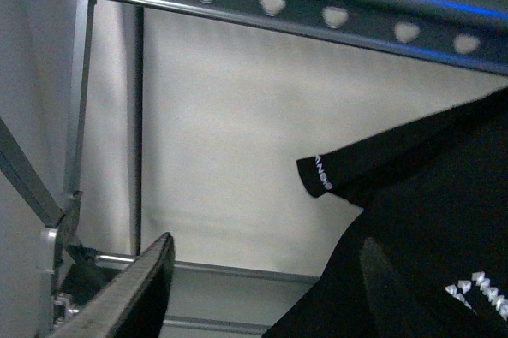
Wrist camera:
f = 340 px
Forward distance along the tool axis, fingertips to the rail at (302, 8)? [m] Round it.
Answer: 0.22 metres
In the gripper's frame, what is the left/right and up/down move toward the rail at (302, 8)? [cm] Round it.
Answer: 4 centimetres to the right / 5 centimetres up
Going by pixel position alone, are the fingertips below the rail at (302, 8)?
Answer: yes
